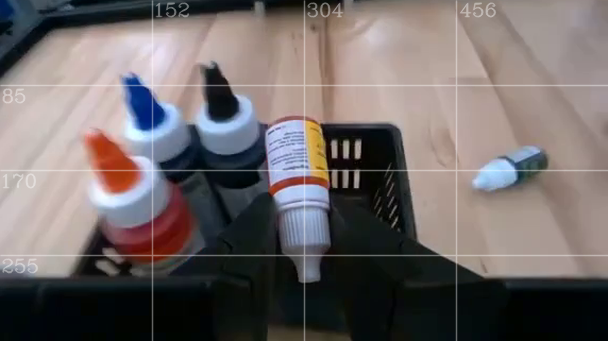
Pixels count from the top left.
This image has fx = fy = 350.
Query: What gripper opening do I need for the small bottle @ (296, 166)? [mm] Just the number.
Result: 16
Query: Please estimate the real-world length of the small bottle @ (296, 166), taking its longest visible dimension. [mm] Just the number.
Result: 52
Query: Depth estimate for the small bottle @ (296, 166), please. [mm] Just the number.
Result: 104
